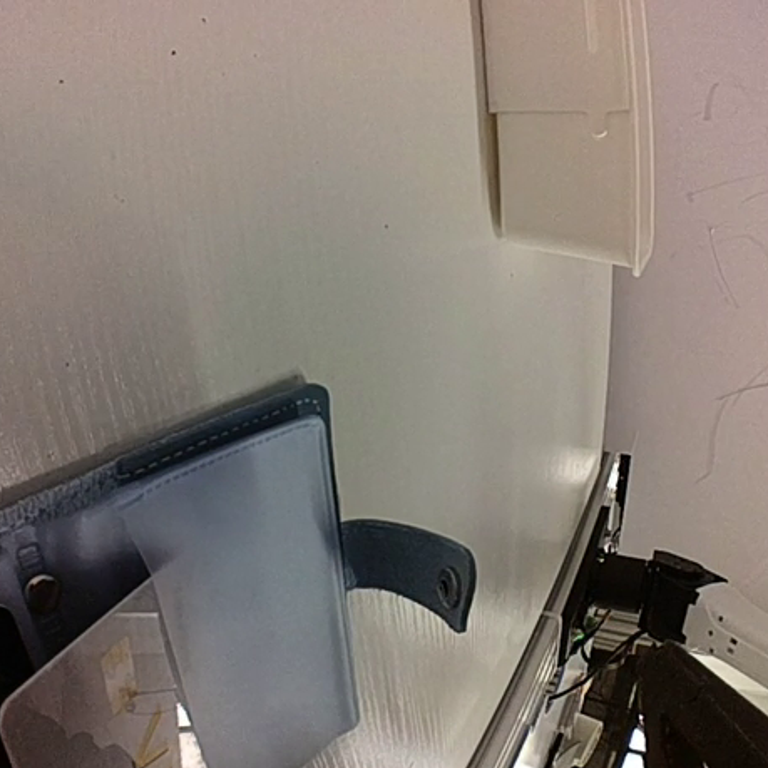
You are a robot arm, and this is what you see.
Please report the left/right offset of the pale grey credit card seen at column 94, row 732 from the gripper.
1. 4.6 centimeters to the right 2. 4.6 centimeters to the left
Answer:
2.
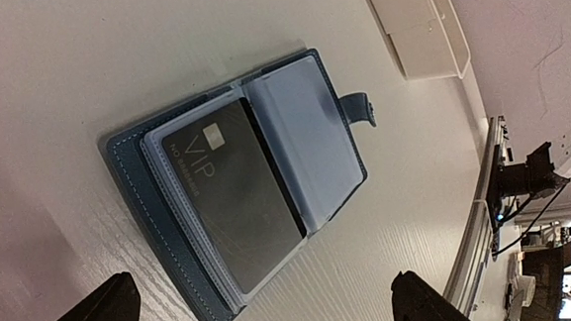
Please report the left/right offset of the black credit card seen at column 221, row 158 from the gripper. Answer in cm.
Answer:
2.0 centimeters to the left.
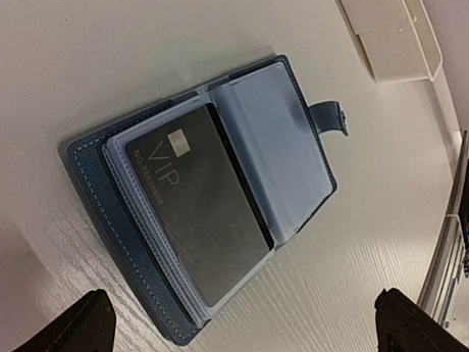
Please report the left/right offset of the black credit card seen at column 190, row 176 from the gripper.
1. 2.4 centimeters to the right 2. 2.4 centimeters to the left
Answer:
2.
